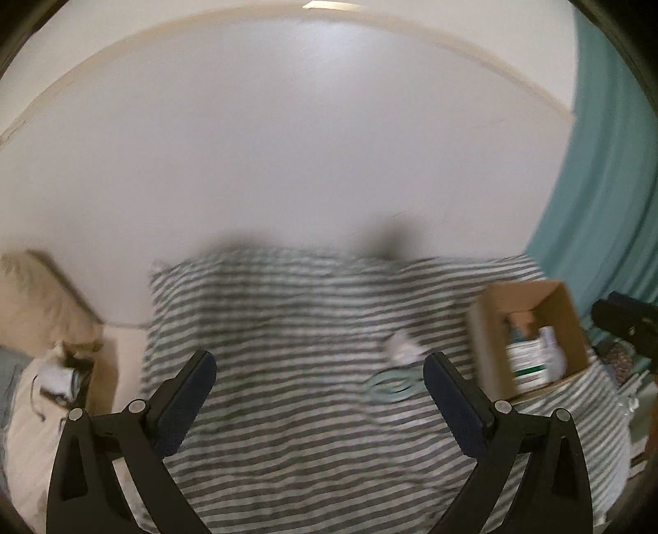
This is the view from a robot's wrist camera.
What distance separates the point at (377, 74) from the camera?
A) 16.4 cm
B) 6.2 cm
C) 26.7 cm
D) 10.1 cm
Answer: C) 26.7 cm
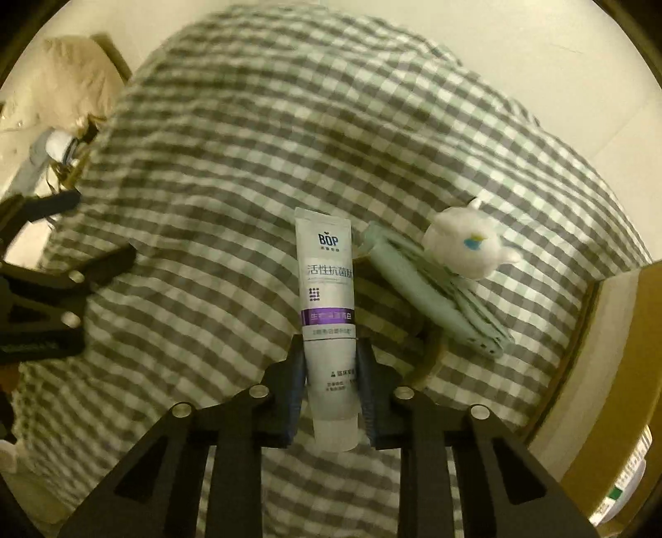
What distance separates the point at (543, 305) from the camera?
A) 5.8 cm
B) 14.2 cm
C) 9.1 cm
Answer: B) 14.2 cm
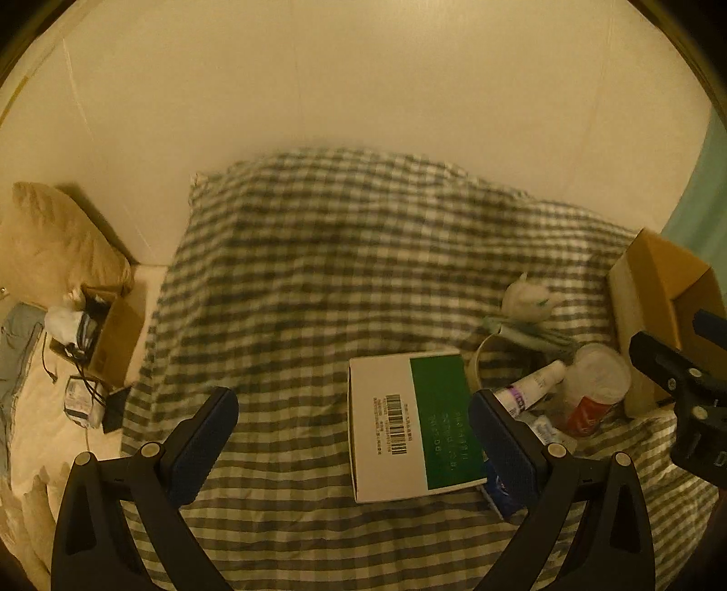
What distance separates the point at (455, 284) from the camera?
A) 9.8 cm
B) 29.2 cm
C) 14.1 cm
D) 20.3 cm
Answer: B) 29.2 cm
